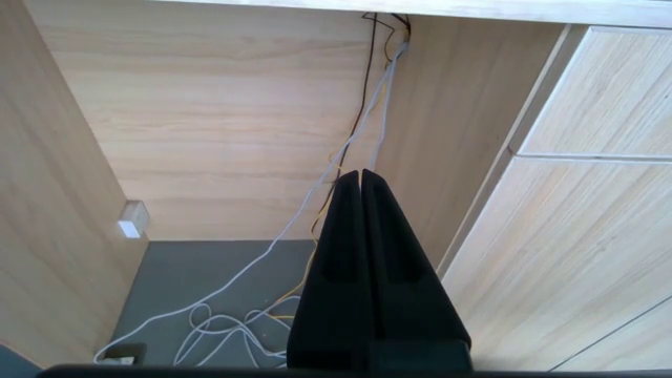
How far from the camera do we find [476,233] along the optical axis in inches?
17.53

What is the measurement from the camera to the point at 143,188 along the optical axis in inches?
39.57

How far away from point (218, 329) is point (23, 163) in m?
0.605

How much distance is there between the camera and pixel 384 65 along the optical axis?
748mm

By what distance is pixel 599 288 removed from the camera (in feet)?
1.903

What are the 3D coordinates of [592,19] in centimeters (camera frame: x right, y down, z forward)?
(18.7, -13.0, 25.4)

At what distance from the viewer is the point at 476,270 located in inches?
20.11

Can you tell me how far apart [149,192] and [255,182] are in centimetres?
30.8

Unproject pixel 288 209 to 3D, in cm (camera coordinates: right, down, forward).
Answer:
(-13.8, 3.1, 109.2)

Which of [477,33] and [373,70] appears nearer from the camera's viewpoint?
[477,33]

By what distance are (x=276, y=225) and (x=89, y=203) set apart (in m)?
0.503

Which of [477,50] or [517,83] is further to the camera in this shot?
[477,50]

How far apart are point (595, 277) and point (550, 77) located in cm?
40.8

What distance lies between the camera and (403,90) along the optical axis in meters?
0.701

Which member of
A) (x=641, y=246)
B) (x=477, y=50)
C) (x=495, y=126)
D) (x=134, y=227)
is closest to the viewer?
(x=495, y=126)

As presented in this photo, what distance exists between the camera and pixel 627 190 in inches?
15.84

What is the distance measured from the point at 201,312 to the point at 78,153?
20.60 inches

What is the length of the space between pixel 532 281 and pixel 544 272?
0.093 feet

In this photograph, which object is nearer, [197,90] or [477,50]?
[477,50]

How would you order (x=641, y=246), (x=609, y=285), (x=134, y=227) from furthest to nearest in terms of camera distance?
(x=134, y=227) > (x=609, y=285) > (x=641, y=246)

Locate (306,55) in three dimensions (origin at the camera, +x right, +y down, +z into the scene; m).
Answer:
(-0.057, -0.306, 0.747)

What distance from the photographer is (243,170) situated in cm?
97.4

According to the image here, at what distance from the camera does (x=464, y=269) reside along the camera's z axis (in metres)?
0.506
